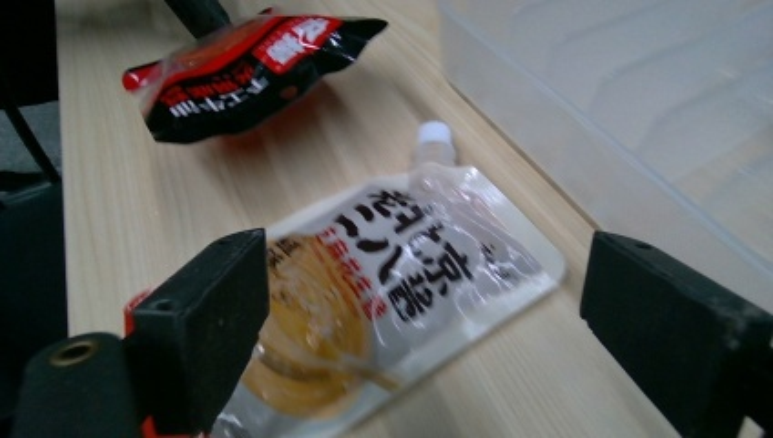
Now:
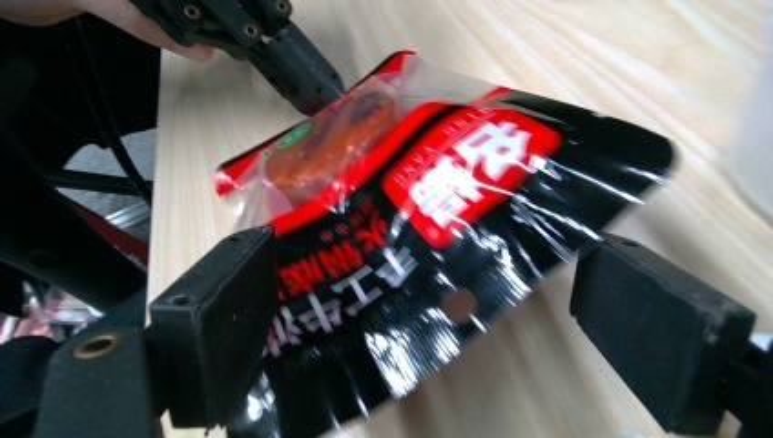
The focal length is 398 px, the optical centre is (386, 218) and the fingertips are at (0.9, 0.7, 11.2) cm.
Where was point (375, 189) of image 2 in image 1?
[248, 55]
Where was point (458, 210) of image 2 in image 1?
[292, 57]
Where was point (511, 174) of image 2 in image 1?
[319, 39]
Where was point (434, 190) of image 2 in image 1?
[280, 49]
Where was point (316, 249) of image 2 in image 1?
[211, 82]
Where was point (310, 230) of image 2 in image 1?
[207, 77]
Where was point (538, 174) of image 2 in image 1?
[331, 37]
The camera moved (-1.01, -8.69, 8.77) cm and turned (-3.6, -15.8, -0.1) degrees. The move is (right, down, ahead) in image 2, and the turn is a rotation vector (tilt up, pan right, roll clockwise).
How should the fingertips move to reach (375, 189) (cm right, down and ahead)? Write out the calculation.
Match in image 1: (248, 55)
Lens distortion: small
Without the rotation = (248, 55) rotated by (3.6, 15.8, 0.1) degrees = (361, 35)
Disparity in y = 35 − 189 = -154 px
Pixels from centre = 35 − 218 = -183 px
Depth = (focal length × move down − pixels from centre × move ahead) / disparity = (398 × (-8.69) − (-183) × 8.77) / (-154) = (-3458.62 − (-1604.91)) / (-154) = -1853.71 / (-154) = 12.0 cm
Right of the camera = (x − centre x) × depth / focal length = (375 − 386) × 12.0 / 398 = -0.3 cm
Down from the camera = (y − centre y) × depth / focal length = (189 − 218) × 12.0 / 398 = -0.9 cm
From the fingertips = (right, down, depth) − fingertips = (-0.3, -0.9, 12.0) − (0.9, 0.7, 11.2) = (-1.2, -1.6, 0.8) cm
Would the fingertips close on that exact spot? maybe
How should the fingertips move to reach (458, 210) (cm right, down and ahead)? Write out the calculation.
Match in image 1: (292, 57)
Lens distortion: small
Without the rotation = (292, 57) rotated by (3.6, 15.8, 0.1) degrees = (403, 32)
Disparity in y = 32 − 210 = -178 px
Pixels from centre = 32 − 218 = -186 px
Depth = (focal length × move down − pixels from centre × move ahead) / disparity = (398 × (-8.69) − (-186) × 8.77) / (-178) = (-3458.62 − (-1631.22)) / (-178) = -1827.4 / (-178) = 10.3 cm
Right of the camera = (x − centre x) × depth / focal length = (458 − 386) × 10.3 / 398 = 1.9 cm
Down from the camera = (y − centre y) × depth / focal length = (210 − 218) × 10.3 / 398 = -0.2 cm
From the fingertips = (right, down, depth) − fingertips = (1.9, -0.2, 10.3) − (0.9, 0.7, 11.2) = (1.0, -0.9, -0.9) cm
Would the fingertips close on that exact spot? maybe
